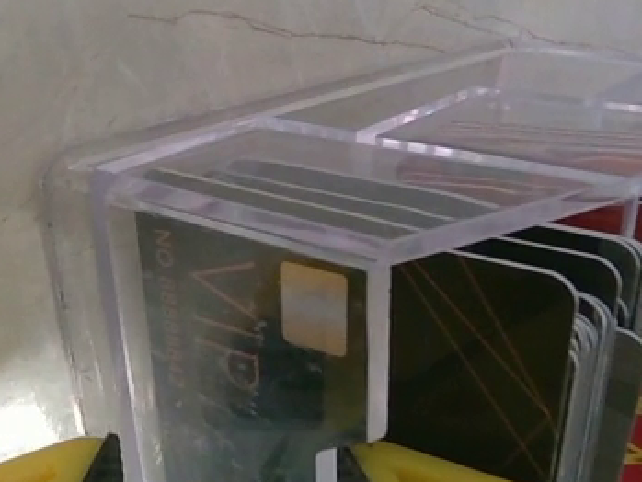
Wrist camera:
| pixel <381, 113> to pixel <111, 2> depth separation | 0.030 m. |
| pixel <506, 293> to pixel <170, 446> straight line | 0.054 m. |
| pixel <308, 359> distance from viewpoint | 0.082 m. |
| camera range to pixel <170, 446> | 0.103 m. |
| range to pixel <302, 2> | 0.110 m. |
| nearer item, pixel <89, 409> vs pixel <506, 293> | Pixel <506, 293>. |
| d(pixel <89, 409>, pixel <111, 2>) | 0.061 m. |
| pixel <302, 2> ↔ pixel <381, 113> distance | 0.023 m. |
